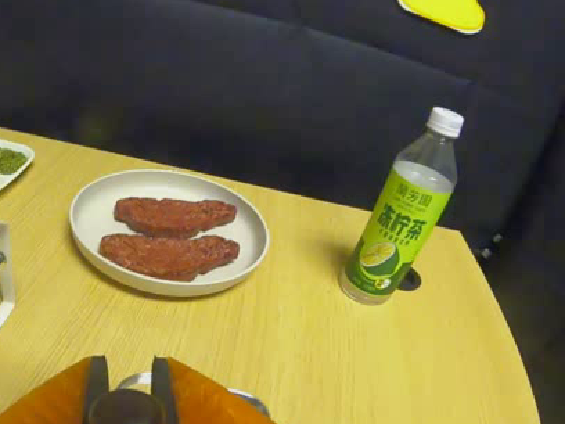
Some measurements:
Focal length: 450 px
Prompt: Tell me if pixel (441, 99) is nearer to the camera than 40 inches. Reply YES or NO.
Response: YES

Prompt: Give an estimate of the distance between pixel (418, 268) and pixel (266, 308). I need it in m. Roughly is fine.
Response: approximately 0.23 meters

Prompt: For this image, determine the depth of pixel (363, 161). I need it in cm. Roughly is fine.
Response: approximately 71 centimeters

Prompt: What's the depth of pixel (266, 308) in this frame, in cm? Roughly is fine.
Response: approximately 40 centimeters

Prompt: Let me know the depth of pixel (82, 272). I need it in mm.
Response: approximately 368 millimeters

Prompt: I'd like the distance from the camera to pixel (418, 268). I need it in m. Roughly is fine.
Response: approximately 0.53 meters

